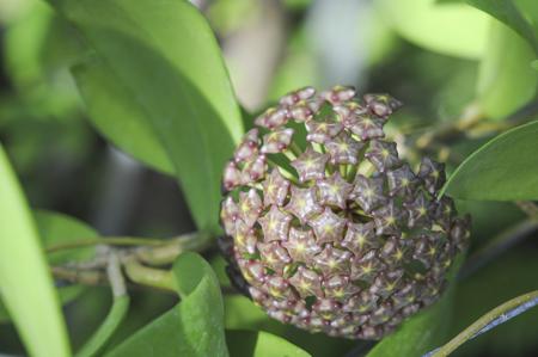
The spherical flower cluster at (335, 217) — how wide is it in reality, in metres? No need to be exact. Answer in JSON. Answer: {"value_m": 0.05}
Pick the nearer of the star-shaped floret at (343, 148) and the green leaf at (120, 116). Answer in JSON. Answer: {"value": "star-shaped floret"}
